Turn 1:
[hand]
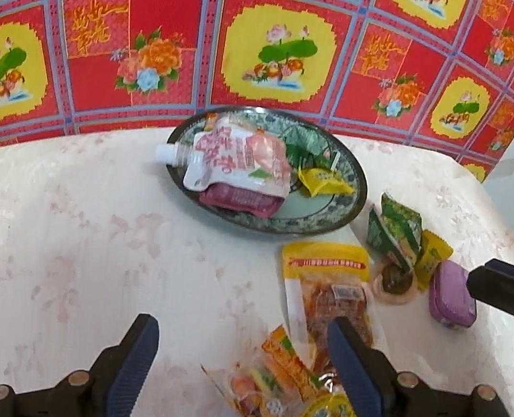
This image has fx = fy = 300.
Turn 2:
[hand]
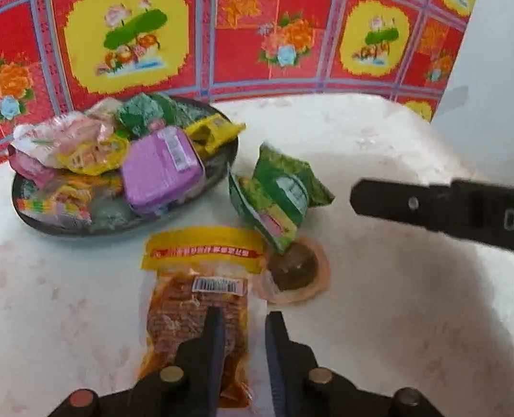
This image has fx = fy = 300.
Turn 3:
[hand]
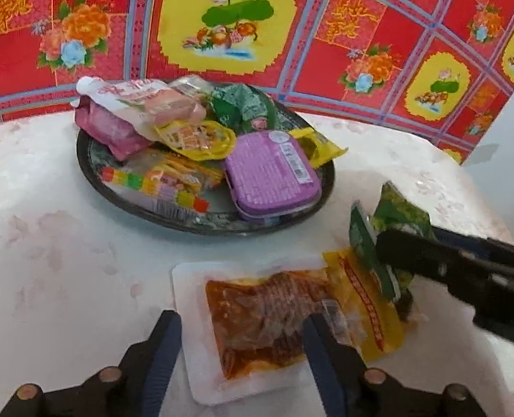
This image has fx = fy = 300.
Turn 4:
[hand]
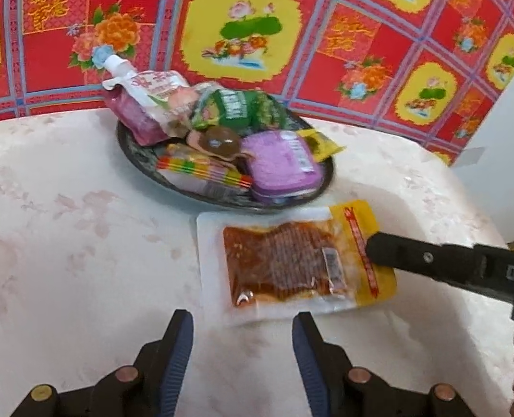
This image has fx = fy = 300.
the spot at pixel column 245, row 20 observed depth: 0.243m.
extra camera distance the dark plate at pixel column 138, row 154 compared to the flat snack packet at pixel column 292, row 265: 0.026m.
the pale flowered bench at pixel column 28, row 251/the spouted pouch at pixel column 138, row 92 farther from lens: The spouted pouch.
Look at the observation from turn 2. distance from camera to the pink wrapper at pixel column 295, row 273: 0.148m.
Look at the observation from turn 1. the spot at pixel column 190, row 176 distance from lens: 0.201m.
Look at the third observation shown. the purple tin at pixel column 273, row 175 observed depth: 0.158m.
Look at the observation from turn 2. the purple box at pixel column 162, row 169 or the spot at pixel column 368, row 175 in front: The purple box at pixel column 162, row 169.
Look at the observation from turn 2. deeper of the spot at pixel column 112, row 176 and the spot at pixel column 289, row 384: The spot at pixel column 112, row 176.
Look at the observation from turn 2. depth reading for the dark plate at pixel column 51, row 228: 0.140m.
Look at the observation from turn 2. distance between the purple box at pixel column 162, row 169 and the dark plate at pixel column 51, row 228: 0.075m.
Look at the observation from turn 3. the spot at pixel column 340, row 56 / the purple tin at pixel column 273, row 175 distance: 0.196m.
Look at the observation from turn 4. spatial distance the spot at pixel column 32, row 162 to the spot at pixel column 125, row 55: 0.132m.
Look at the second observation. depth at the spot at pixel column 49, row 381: 0.098m.
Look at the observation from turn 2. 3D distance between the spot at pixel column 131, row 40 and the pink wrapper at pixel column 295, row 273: 0.243m.
